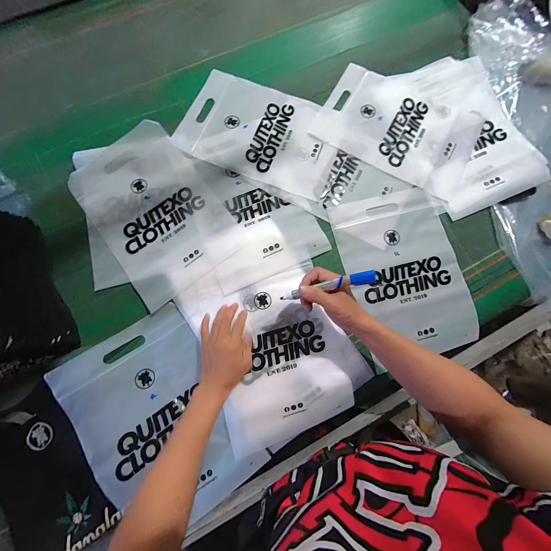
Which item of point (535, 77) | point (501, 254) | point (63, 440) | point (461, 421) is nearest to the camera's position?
point (461, 421)

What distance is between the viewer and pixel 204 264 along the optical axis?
509 millimetres

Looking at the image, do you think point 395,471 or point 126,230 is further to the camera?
point 126,230

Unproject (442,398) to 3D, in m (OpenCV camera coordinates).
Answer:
(0.244, 0.179, 0.356)

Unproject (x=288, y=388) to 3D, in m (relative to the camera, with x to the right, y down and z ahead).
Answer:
(0.026, 0.221, 0.474)

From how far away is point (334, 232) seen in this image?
1.778ft

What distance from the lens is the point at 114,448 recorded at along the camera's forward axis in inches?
16.68

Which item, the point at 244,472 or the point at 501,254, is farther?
the point at 501,254

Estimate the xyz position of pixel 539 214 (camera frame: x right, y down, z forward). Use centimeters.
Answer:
(60.0, -13.8, 55.4)

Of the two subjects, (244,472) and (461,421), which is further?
(244,472)

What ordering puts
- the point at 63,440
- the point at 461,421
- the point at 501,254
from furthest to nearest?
the point at 501,254, the point at 63,440, the point at 461,421

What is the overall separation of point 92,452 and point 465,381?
1.982 feet

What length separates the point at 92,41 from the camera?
1.900 feet

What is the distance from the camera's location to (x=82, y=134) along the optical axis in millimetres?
623

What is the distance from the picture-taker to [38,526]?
40.9cm

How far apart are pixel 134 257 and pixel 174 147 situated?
0.27 metres

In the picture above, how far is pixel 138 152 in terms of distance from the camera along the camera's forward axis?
0.56 m

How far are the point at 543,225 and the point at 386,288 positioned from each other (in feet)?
1.29

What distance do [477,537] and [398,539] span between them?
0.07m

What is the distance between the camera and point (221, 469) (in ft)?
1.48

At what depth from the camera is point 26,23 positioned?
63.3 centimetres

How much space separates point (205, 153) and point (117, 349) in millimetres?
463

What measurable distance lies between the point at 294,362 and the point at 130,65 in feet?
2.69
